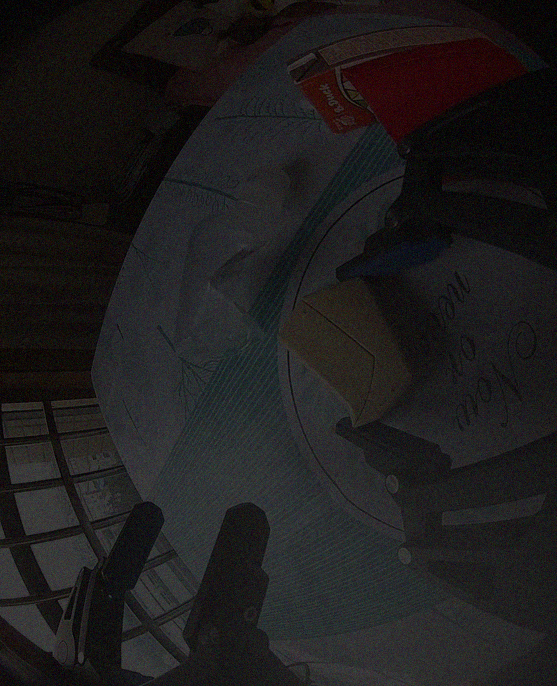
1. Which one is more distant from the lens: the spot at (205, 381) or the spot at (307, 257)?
The spot at (205, 381).
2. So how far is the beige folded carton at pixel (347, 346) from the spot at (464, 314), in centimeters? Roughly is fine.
Approx. 5cm.
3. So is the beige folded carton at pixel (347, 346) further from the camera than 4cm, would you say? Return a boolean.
True
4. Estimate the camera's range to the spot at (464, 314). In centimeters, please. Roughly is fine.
Approx. 8cm.
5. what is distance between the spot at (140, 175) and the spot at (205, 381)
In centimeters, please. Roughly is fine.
Approx. 93cm.
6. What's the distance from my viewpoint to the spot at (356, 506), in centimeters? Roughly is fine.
Approx. 11cm.
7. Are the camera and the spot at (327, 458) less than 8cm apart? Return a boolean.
False
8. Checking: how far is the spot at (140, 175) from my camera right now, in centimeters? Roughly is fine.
Approx. 71cm.
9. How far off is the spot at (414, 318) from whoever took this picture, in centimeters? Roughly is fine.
Approx. 10cm.
